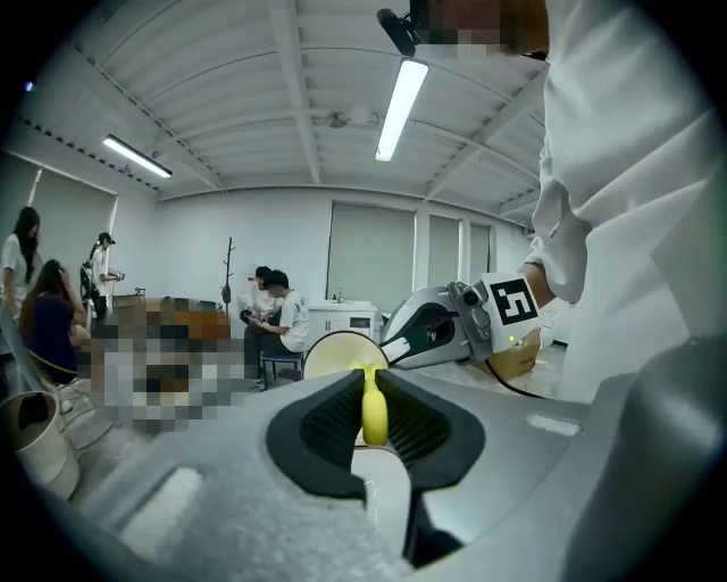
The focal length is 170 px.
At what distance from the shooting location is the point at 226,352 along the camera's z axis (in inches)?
80.25

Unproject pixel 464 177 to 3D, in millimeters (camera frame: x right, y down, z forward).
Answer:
(1596, -1788, 2327)

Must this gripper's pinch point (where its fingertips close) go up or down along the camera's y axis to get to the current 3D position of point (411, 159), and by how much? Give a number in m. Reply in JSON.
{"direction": "up", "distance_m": 1.880}

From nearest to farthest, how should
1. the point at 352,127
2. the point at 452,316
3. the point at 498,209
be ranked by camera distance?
1. the point at 452,316
2. the point at 352,127
3. the point at 498,209

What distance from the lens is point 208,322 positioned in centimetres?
213.8

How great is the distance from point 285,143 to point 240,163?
0.963 m

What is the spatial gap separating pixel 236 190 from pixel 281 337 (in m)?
2.963

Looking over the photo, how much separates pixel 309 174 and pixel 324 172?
0.256 meters

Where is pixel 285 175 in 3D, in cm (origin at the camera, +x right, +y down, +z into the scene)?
(-138.5, -189.0, 246.7)

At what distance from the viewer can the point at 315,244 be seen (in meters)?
2.802

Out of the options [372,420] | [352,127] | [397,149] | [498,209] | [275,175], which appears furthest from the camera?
[498,209]

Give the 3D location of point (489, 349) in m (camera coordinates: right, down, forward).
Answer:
(0.147, 0.077, 0.175)

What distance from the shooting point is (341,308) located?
240.2cm

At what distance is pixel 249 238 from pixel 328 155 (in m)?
1.902

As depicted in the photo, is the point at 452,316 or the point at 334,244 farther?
the point at 334,244

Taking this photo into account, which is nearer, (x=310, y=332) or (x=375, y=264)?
(x=310, y=332)

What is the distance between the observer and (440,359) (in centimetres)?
16.7

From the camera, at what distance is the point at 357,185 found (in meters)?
2.643

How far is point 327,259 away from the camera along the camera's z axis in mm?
2867

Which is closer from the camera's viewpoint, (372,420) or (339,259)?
(372,420)

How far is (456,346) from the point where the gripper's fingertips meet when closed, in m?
0.114

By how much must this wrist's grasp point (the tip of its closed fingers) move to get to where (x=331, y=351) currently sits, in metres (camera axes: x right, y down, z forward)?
(-0.038, 0.002, 0.029)

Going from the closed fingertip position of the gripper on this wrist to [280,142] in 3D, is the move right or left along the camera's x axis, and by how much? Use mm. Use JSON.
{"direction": "left", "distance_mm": 1159}

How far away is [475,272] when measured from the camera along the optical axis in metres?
3.279

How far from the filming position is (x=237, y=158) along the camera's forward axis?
188.2cm

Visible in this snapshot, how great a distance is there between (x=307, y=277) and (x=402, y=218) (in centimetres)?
207.3

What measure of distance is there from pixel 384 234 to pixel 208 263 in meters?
3.335
